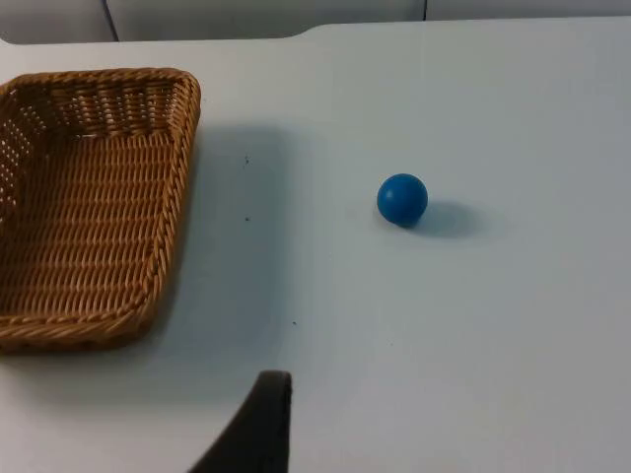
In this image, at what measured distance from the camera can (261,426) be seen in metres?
0.092

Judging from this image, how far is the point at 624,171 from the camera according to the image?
0.554 m

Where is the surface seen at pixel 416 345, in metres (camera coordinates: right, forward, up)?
(0.076, 0.447, -0.068)

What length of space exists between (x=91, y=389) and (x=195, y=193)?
0.207 m

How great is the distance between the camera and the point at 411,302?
18.59 inches

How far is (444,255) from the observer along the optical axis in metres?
0.502

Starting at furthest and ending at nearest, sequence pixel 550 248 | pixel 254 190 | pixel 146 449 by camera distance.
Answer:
pixel 254 190 > pixel 550 248 > pixel 146 449

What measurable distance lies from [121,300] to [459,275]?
0.269 m

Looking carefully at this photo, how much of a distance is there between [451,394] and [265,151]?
12.00 inches

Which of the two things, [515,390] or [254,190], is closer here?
[515,390]

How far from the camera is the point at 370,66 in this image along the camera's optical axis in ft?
2.252

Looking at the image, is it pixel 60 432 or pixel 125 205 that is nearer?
pixel 60 432

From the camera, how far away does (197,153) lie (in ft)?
1.974

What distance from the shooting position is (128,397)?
0.430 m

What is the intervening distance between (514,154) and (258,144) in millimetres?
249

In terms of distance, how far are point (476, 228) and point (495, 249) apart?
0.027m

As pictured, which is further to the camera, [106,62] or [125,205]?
[106,62]

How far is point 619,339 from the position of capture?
0.441 metres

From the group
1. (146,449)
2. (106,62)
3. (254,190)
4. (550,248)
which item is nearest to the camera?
(146,449)

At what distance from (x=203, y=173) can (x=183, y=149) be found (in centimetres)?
6.4

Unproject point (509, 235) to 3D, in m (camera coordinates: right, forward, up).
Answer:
(0.165, 0.512, 0.016)

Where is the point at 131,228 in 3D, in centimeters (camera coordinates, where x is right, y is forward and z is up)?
(-15.7, 51.9, 2.2)

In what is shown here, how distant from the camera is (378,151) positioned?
59.1 cm
